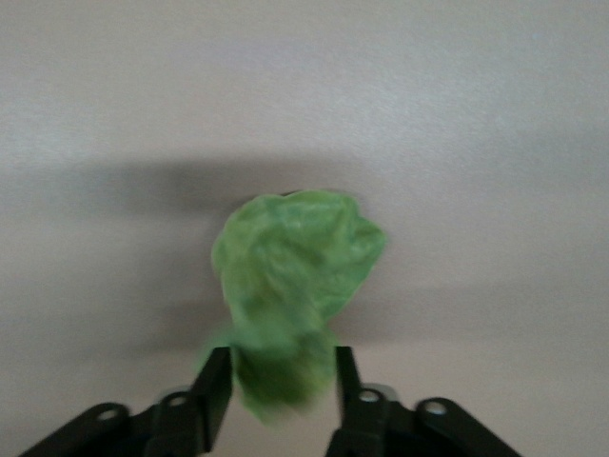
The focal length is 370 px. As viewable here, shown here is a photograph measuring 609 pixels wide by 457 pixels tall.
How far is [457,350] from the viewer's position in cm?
20.5

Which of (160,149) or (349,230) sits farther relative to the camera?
(160,149)

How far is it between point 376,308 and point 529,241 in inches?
3.46

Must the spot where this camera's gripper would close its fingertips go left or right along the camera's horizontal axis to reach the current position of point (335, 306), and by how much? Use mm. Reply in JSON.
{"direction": "right", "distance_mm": 23}

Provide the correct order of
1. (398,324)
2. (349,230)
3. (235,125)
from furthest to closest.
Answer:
(398,324), (235,125), (349,230)

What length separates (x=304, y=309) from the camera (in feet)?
0.485

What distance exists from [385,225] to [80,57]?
6.71 inches

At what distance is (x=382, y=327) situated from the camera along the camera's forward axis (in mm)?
202

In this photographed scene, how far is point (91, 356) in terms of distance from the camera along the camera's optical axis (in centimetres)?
20.6

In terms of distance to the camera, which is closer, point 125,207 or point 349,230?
point 349,230

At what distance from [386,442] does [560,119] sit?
172 mm

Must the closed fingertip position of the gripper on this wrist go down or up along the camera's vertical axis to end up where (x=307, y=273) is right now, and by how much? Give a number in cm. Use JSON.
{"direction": "up", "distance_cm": 4.2}

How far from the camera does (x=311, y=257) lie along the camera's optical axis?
0.152 meters

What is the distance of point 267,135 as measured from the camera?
0.182 m

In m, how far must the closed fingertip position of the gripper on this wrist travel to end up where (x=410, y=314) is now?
0.078

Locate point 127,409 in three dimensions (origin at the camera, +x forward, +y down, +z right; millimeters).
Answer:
(110, 54, -54)

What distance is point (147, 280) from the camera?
197 mm

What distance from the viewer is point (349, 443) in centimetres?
8.7

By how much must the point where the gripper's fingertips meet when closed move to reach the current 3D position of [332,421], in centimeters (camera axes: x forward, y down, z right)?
(4.9, 5.1, 2.6)

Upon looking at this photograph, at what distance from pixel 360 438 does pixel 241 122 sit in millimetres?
145

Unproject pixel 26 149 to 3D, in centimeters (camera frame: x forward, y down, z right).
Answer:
(18.4, -4.1, -14.1)

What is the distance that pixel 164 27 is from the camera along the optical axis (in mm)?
172

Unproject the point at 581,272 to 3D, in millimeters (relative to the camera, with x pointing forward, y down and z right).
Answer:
(195, 23, 147)

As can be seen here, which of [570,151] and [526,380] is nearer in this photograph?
[570,151]

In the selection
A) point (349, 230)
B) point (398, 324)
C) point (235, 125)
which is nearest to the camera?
point (349, 230)

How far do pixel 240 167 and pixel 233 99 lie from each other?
1.28 inches

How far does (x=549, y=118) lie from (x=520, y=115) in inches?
0.58
